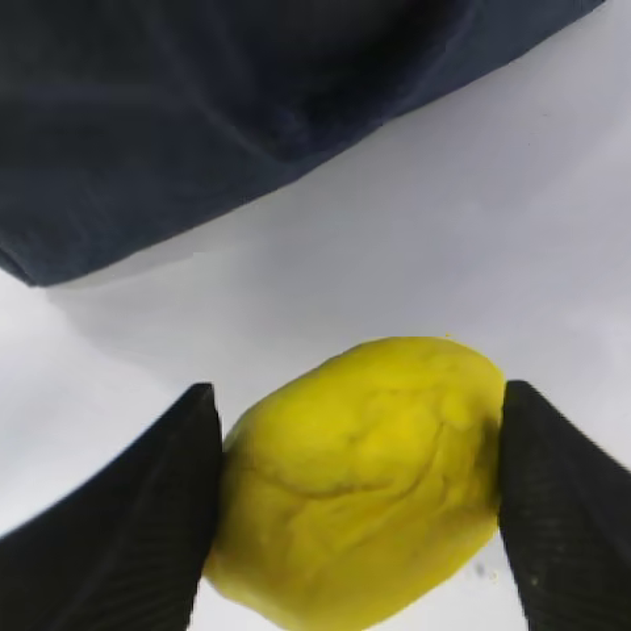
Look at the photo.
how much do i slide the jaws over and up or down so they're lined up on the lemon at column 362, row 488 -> Right 0 millimetres / down 1 millimetre
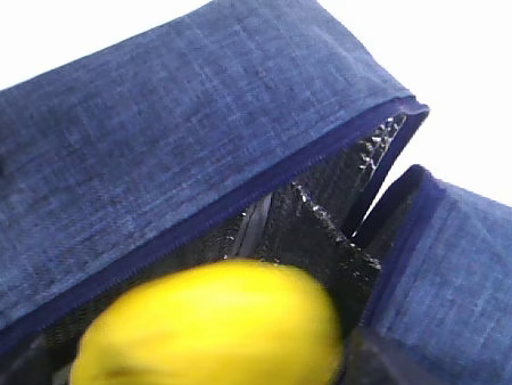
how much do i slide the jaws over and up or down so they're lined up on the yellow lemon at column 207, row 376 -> Right 2 millimetres / down 1 millimetre
